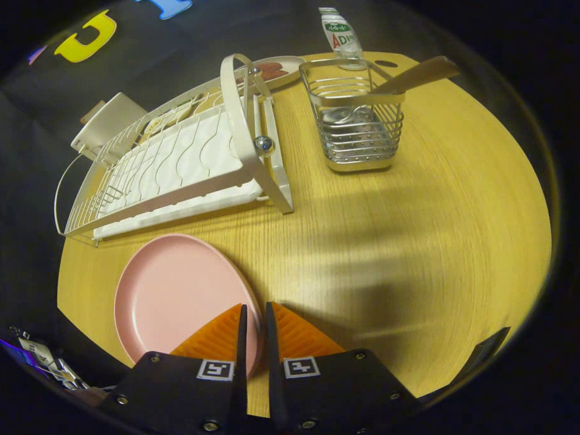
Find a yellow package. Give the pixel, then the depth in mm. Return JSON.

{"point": null, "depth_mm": null}

Locate the white dish rack with one point. Return JSON.

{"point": [174, 165]}

